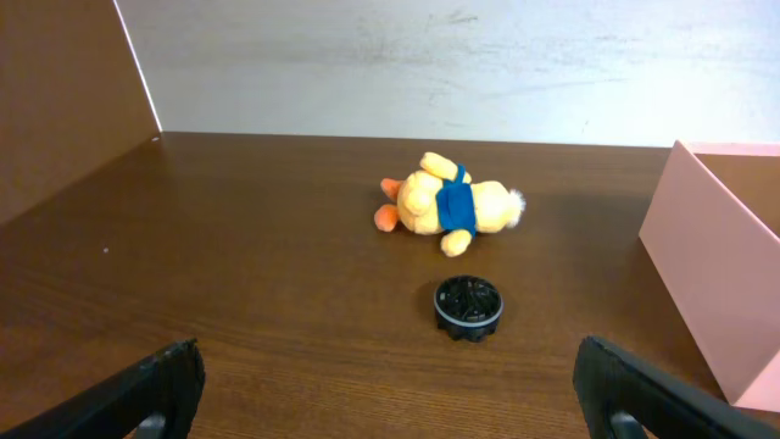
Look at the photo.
The approach depth from the fingertips to the small black round disc at (467, 298) is about 178 mm.
The small black round disc at (467, 298) is positioned to the gripper's right.
